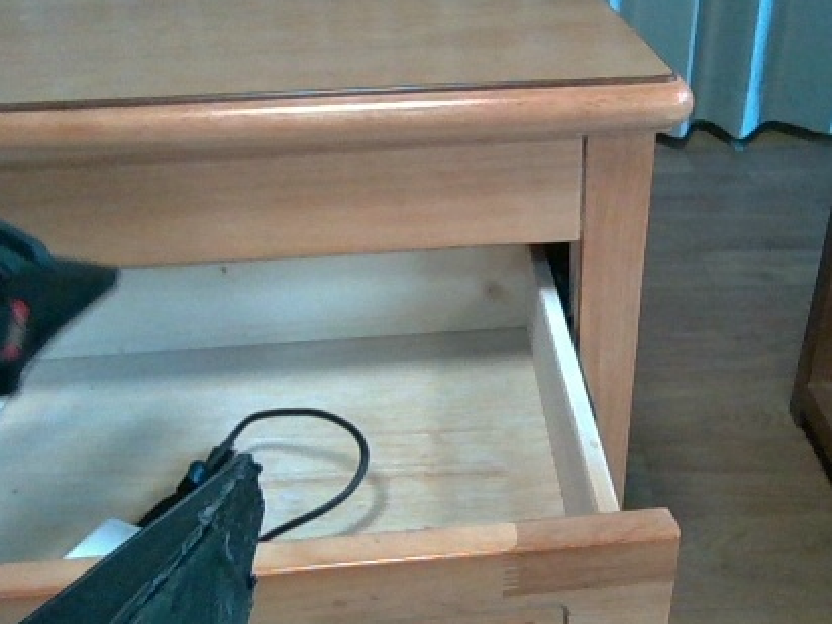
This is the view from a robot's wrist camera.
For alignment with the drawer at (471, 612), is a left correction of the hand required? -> yes
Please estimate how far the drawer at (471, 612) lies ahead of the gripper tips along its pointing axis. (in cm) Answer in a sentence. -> The forward offset of the drawer at (471, 612) from the gripper's fingertips along the gripper's axis is 11.2 cm.
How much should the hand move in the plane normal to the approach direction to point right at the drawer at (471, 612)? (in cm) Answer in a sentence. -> To line the gripper up with the drawer at (471, 612) in its own frame, it should move 2.2 cm to the left and 16.8 cm down.
